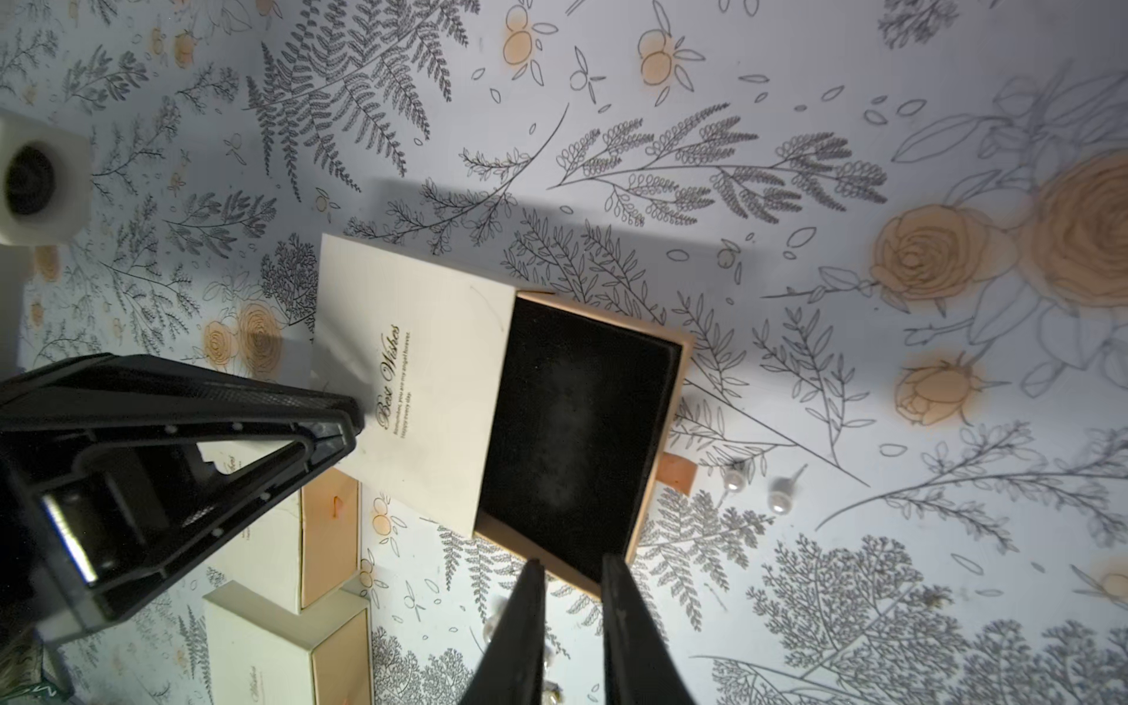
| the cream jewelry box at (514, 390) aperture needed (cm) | 9.2 |
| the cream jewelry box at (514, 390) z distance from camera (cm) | 14.5 |
